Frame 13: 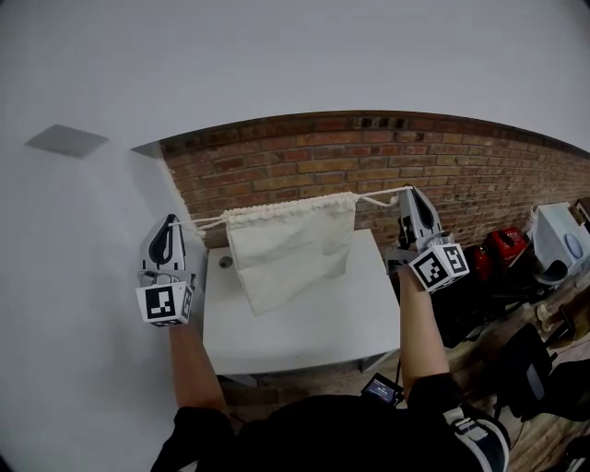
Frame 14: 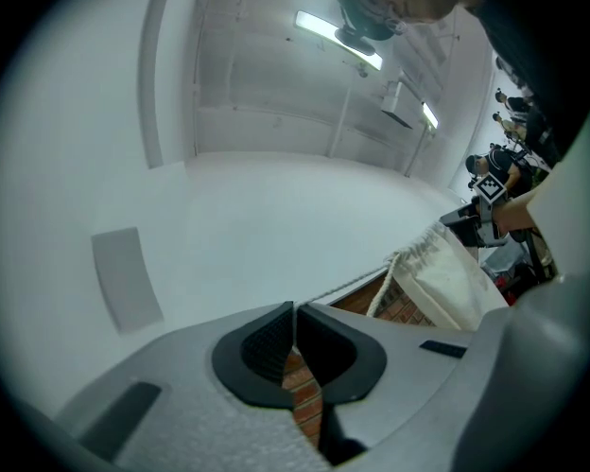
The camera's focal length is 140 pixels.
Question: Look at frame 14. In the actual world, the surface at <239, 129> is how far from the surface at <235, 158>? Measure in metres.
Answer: About 0.41 meters.

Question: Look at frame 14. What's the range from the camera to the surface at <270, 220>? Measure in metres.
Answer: About 0.64 meters.

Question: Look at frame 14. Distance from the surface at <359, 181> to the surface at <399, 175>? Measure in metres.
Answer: About 1.79 meters.

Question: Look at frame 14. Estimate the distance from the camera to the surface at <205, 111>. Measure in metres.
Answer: About 0.97 meters.

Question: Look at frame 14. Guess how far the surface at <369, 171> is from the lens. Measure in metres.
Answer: About 1.81 meters.

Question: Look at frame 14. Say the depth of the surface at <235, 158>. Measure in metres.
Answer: About 1.18 meters.

